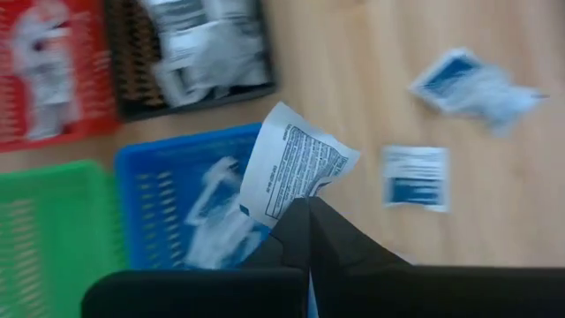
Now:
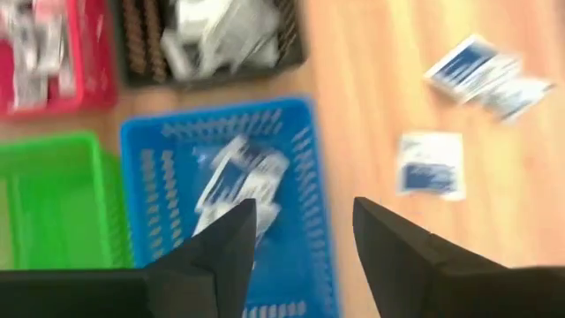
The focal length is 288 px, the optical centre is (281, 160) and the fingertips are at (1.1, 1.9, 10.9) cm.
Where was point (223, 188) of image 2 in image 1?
[216, 202]
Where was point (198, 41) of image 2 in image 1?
[186, 70]
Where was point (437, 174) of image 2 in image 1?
[422, 187]
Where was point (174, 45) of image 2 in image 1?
[165, 75]
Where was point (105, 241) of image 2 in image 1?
[105, 254]
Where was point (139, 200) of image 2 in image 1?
[136, 218]
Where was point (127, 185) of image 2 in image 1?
[125, 205]
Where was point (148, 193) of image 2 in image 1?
[145, 212]
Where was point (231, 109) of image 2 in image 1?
[216, 134]
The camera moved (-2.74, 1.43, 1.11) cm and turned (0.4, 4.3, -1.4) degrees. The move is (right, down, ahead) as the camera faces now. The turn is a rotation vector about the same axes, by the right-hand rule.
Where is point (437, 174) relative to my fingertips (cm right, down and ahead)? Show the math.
Match in image 1: (422, 187)
Lens distortion: small
With the camera's turn undone = (422, 187) rotated by (-0.4, -4.3, 1.4) degrees = (396, 191)
Shift in x = 396 - 437 = -41 px
Pixels from centre = 396 - 281 = 115 px
Depth = (focal length * move right - pixels from centre * move ahead) / shift = (288 * (-2.74) - 115 * 1.11) / (-41) = (-789.12 - 127.65) / (-41) = -916.77 / (-41) = 22.4 cm
Right of the camera = (x - centre x) * depth / focal length = (437 - 281) * 22.4 / 288 = 12.1 cm
Down from the camera = (y - centre y) * depth / focal length = (174 - 160) * 22.4 / 288 = 1.1 cm
Offset = (right, down, depth) - fingertips = (12.1, 1.1, 22.4) - (1.1, 1.9, 10.9) = (11.0, -0.8, 11.5) cm
Between the fingers? no
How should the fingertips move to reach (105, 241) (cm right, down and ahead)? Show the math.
Match in image 1: (105, 254)
Lens distortion: small
With the camera's turn undone = (105, 254) rotated by (-0.4, -4.3, 1.4) degrees = (71, 256)
Shift in x = 71 - 105 = -34 px
Pixels from centre = 71 - 281 = -210 px
Depth = (focal length * move right - pixels from centre * move ahead) / shift = (288 * (-2.74) - (-210) * 1.11) / (-34) = (-789.12 - (-233.1)) / (-34) = -556.02 / (-34) = 16.4 cm
Right of the camera: about -10.2 cm
Down from the camera: about 4.7 cm
Offset = (right, down, depth) - fingertips = (-10.2, 4.7, 16.4) - (1.1, 1.9, 10.9) = (-11.3, 2.8, 5.5) cm
Between the fingers? no
